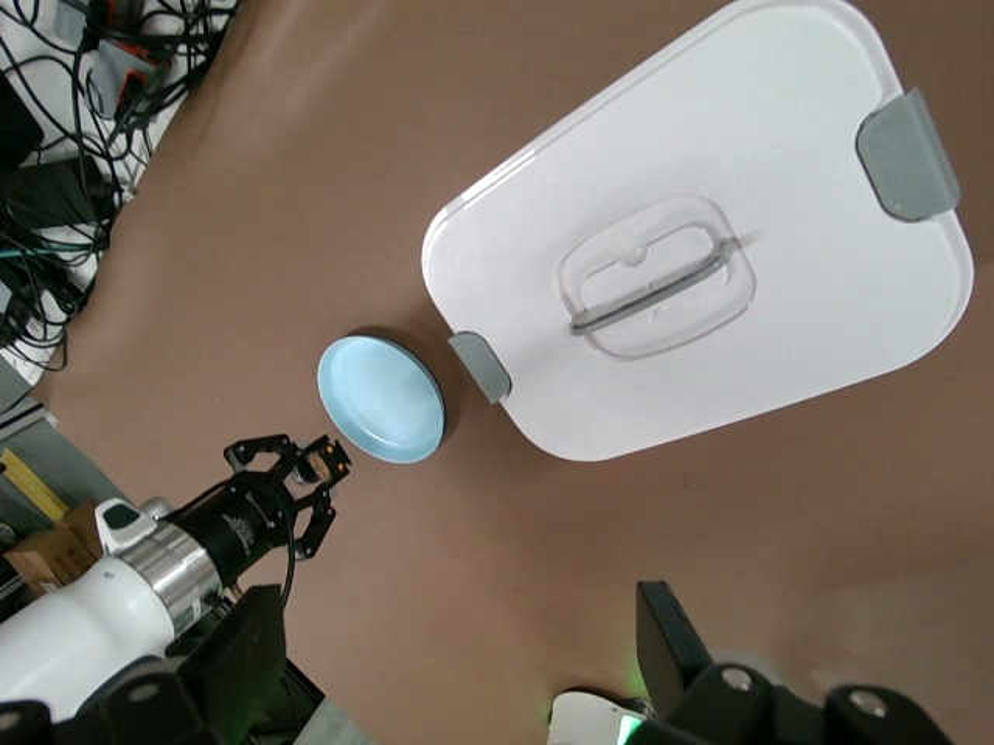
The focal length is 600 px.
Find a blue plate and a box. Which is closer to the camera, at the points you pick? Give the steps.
Blue plate: at (384, 401), depth ≈ 78.3 cm
Box: at (777, 173), depth ≈ 34.3 cm
Comparison: 34.3 < 78.3
Answer: box
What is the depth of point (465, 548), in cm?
87.3
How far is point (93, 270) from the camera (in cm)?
91.2
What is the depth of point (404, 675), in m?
1.135
